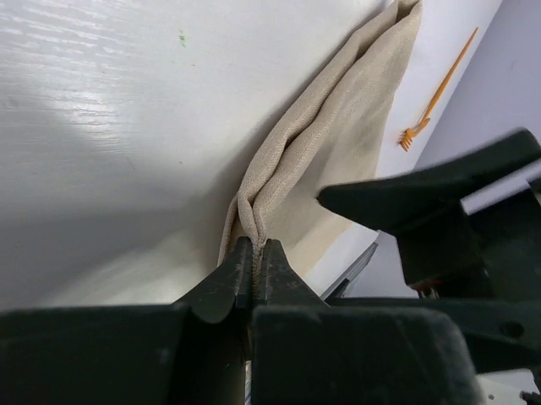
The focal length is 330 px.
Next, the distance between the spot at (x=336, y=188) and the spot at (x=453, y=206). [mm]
74 mm
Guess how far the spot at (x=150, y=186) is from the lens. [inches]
5 in
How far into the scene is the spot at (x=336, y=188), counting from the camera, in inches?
8 in
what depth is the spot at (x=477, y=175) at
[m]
0.18 m
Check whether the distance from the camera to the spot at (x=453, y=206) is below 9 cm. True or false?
false
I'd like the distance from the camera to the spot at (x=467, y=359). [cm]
3 cm
